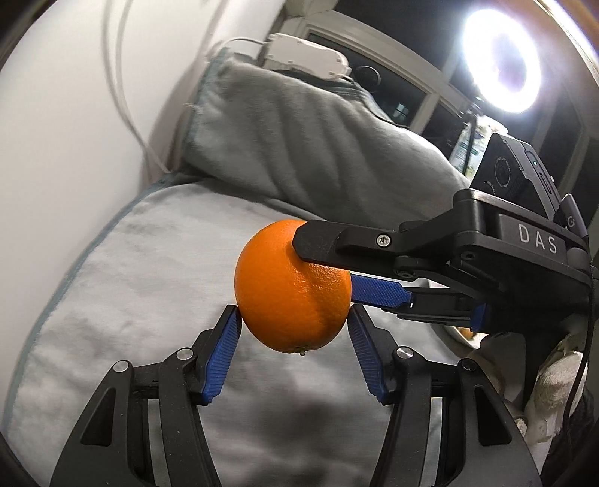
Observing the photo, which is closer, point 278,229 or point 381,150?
point 278,229

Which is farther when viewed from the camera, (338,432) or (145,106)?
(145,106)

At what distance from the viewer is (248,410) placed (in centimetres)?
13.1

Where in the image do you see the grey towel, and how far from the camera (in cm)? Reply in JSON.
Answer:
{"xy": [131, 285], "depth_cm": 16.4}

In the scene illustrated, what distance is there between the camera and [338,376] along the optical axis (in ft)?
0.590

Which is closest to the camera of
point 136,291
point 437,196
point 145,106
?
point 136,291

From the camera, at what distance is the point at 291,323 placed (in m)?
0.096

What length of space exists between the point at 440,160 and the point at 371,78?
844 millimetres

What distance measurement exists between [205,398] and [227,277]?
0.163 meters

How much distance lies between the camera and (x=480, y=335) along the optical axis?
28.3 cm

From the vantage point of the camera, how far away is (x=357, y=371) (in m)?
0.189

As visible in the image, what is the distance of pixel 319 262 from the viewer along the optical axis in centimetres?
9.3

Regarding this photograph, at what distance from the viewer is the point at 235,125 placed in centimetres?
27.7

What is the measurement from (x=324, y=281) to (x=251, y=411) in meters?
0.114

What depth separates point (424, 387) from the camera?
5.5 cm

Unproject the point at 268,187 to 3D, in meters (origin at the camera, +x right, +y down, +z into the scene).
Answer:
(-0.040, -0.092, 0.334)

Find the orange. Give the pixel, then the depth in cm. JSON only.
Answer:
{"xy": [292, 286], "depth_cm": 9.6}

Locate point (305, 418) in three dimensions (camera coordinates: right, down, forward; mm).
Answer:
(8, 128, 139)

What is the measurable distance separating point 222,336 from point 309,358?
0.121m
